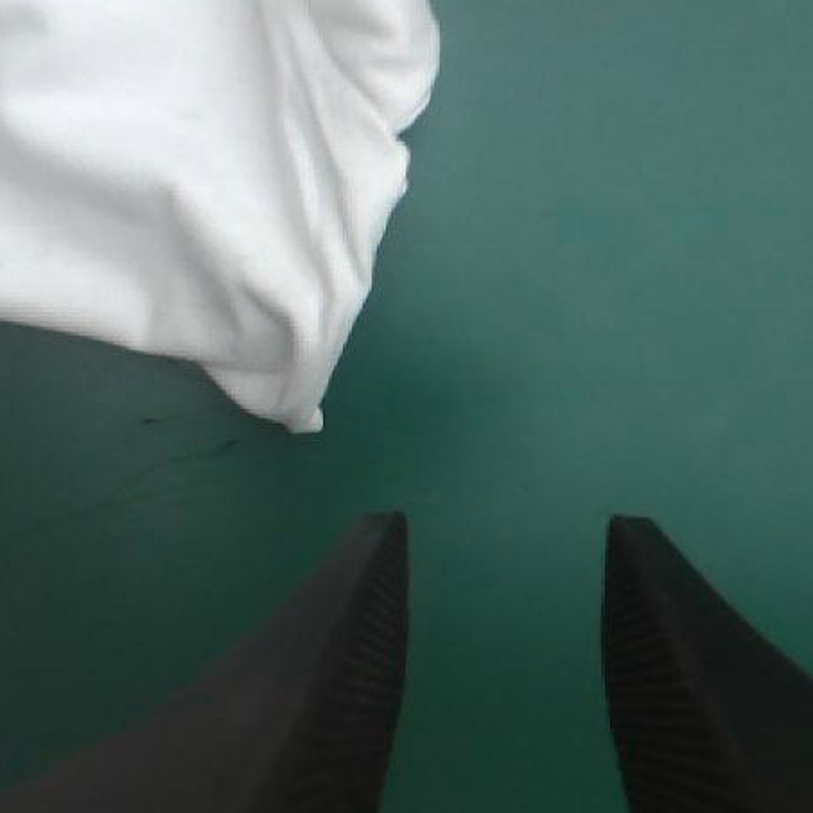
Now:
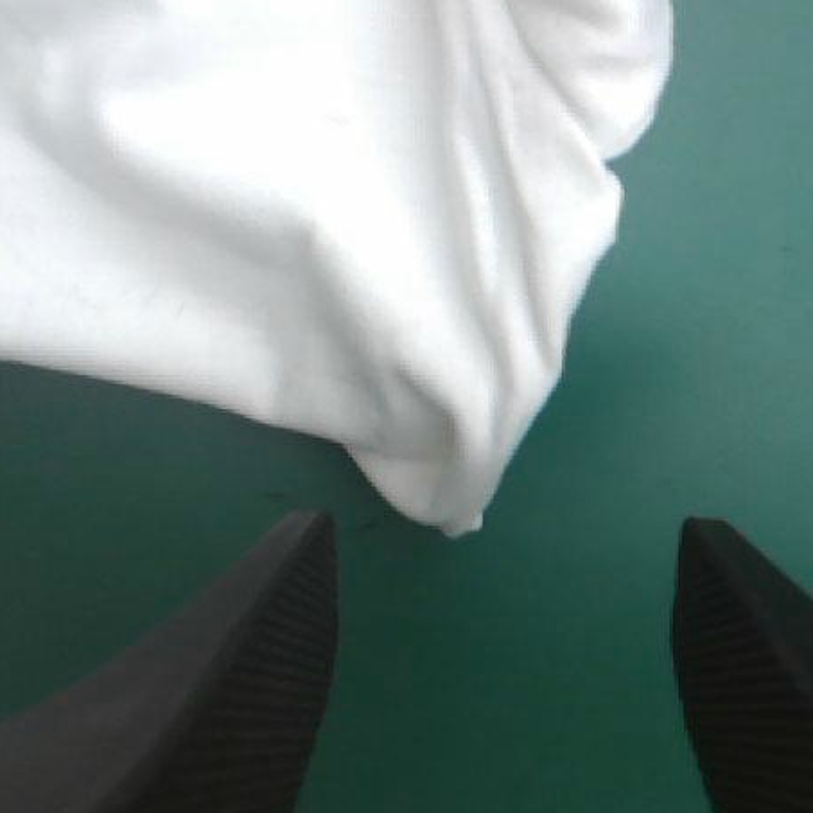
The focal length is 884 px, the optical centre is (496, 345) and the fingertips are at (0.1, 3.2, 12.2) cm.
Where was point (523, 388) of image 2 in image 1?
[342, 296]
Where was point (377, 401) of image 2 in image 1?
[230, 320]
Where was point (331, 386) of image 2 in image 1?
[193, 315]
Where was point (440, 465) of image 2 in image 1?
[284, 371]
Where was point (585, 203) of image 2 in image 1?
[381, 162]
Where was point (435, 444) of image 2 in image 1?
[279, 352]
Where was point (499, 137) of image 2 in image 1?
[315, 118]
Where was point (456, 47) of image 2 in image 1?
[281, 58]
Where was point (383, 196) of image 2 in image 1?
[229, 163]
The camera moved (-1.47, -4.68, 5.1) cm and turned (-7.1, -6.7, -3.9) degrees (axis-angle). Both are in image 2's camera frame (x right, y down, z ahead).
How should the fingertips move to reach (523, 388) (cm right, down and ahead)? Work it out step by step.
Match in image 1: (342, 296)
Lens distortion: small
Corrected for the turn = (342, 296) rotated by (7.1, 6.7, 3.9) degrees = (453, 179)
Shift in y = 179 - 388 = -209 px
Pixels from centre = 179 - 345 = -166 px
Depth = (focal length * move down - pixels from centre * move ahead) / shift = (884 * (-4.68) - (-166) * 5.1) / (-209) = (-4137.12 - (-846.6)) / (-209) = -3290.52 / (-209) = 15.7 cm
Right of the camera = (x - centre x) * depth / focal length = (523 - 496) * 15.7 / 884 = 0.5 cm
Down from the camera = (y - centre y) * depth / focal length = (388 - 345) * 15.7 / 884 = 0.8 cm
Offset = (right, down, depth) - fingertips = (0.5, 0.8, 15.7) - (0.1, 3.2, 12.2) = (0.4, -2.4, 3.5) cm
Between the fingers? no
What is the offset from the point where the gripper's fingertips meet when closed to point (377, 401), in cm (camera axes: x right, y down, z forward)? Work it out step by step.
Match in image 1: (230, 320)
Lens distortion: small
Corrected for the turn = (230, 320) rotated by (7.1, 6.7, 3.9) degrees = (343, 197)
Shift in y = 197 - 401 = -204 px
Pixels from centre = 197 - 345 = -148 px
Depth = (focal length * move down - pixels from centre * move ahead) / shift = (884 * (-4.68) - (-148) * 5.1) / (-204) = (-4137.12 - (-754.8)) / (-204) = -3382.32 / (-204) = 16.6 cm
Right of the camera = (x - centre x) * depth / focal length = (377 - 496) * 16.6 / 884 = -2.2 cm
Down from the camera = (y - centre y) * depth / focal length = (401 - 345) * 16.6 / 884 = 1.1 cm
Offset = (right, down, depth) - fingertips = (-2.2, 1.1, 16.6) - (0.1, 3.2, 12.2) = (-2.3, -2.1, 4.4) cm
Between the fingers? no
